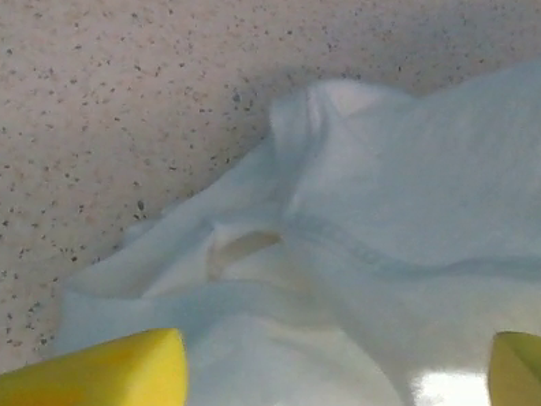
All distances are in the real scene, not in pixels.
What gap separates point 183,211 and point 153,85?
3.69 inches

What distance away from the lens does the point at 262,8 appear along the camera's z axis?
1.136 feet

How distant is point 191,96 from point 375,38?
0.430ft

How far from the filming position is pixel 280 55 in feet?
1.10

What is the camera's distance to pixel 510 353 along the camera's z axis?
0.268ft

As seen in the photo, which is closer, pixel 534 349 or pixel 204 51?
pixel 534 349

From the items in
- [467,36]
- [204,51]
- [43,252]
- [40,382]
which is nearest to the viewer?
[40,382]

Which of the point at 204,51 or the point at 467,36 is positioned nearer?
the point at 204,51

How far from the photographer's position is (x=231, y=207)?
0.26 meters

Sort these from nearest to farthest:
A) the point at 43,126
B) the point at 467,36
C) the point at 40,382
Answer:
1. the point at 40,382
2. the point at 43,126
3. the point at 467,36

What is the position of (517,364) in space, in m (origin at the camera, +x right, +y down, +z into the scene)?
(0.038, 0.025, 0.079)

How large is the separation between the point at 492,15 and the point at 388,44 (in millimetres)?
94

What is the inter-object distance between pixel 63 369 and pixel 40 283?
208mm

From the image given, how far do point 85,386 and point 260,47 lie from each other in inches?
11.35

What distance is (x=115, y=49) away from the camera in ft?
1.05

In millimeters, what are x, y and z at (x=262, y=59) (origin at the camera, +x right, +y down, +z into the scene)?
(-4, -91, 333)

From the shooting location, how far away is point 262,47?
1.102ft

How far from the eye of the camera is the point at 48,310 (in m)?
0.27

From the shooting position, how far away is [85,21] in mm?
325

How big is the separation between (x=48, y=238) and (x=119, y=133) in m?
0.07

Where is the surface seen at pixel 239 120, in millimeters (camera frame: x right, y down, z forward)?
(-18, -49, 316)

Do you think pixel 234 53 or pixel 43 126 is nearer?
pixel 43 126

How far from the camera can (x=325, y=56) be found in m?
0.34
